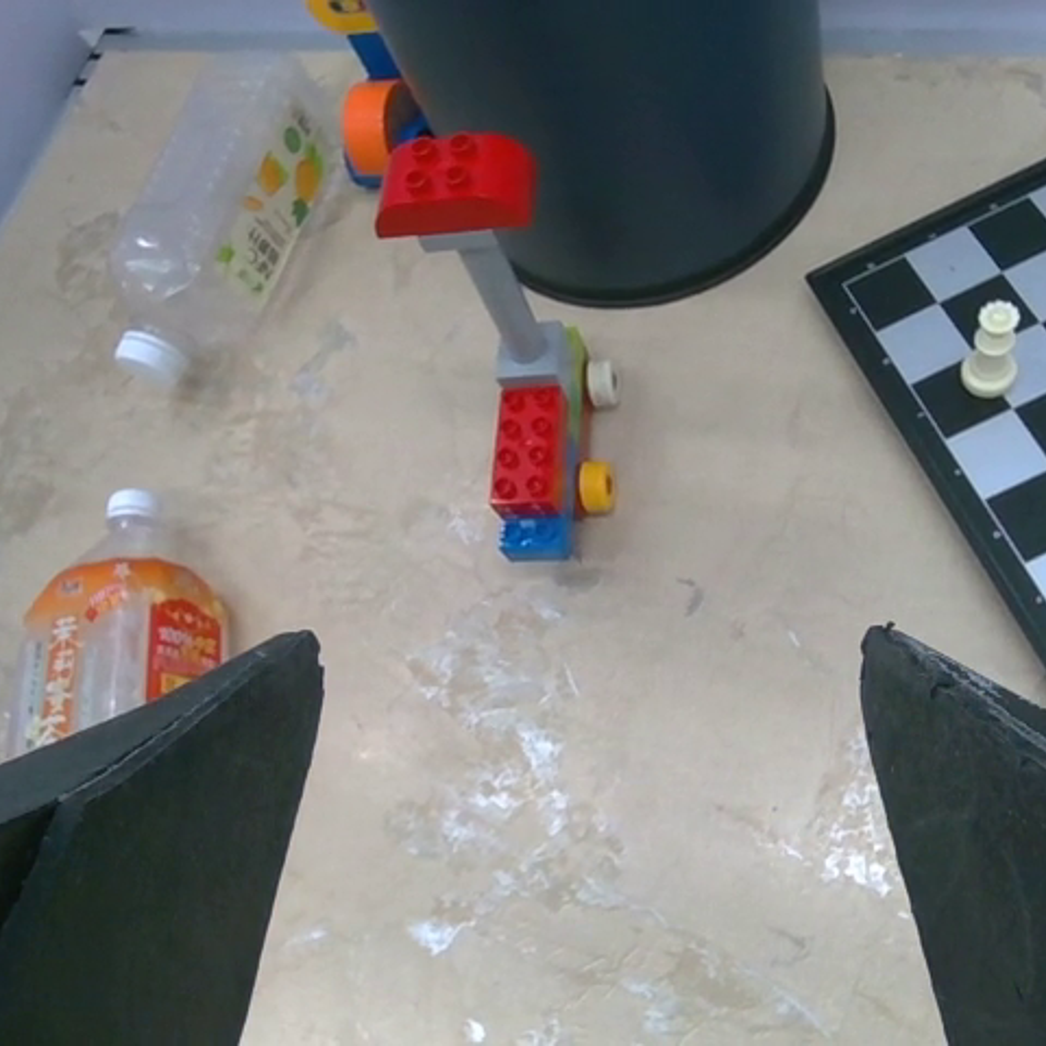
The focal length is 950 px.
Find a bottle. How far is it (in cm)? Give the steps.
Pixel: (245, 173)
Endpoints: (138, 376), (300, 67)
Size in pixels = √((300 − 138)² + (376 − 67)²) = 349 px
Real size ≈ 23.2 cm
Distance = focal length × real size ÷ size in pixels = 950 × 23.2 ÷ 349 = 63.2 cm
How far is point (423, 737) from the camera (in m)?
0.496
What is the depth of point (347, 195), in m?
0.659
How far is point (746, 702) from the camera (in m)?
0.458
